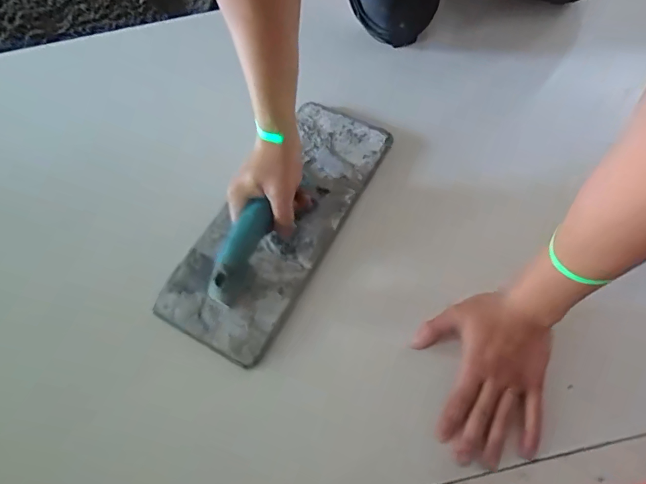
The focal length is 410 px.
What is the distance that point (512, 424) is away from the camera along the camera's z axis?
0.39m

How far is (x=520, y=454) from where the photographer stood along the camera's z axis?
0.39 metres

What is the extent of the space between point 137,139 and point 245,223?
501 mm

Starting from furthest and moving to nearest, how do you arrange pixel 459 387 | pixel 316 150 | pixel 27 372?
pixel 27 372 → pixel 316 150 → pixel 459 387

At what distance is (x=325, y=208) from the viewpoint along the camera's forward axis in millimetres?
504

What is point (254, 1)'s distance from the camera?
0.37 meters

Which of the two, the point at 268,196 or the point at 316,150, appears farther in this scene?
the point at 316,150

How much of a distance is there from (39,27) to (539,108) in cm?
102.3

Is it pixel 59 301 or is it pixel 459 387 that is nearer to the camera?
pixel 459 387

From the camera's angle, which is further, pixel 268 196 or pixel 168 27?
pixel 168 27

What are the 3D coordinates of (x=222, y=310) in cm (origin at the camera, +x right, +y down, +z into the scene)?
(-11.0, 7.5, 45.1)

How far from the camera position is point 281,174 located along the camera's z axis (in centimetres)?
42.6

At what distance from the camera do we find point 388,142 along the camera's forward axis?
0.54m

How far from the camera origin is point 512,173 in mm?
972

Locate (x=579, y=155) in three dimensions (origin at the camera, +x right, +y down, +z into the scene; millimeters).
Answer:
(581, -195, 904)

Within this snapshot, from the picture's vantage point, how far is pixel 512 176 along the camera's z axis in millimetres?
970

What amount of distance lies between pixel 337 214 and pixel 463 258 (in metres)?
0.57

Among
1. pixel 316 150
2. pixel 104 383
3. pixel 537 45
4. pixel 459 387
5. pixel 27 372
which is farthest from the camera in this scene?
pixel 104 383

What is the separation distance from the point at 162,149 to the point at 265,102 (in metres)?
0.53

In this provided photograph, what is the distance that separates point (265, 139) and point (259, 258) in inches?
5.32

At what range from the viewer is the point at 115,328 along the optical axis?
2.804 feet

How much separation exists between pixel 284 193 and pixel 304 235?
7.3 centimetres

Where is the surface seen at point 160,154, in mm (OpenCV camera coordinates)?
(-335, -181, 855)
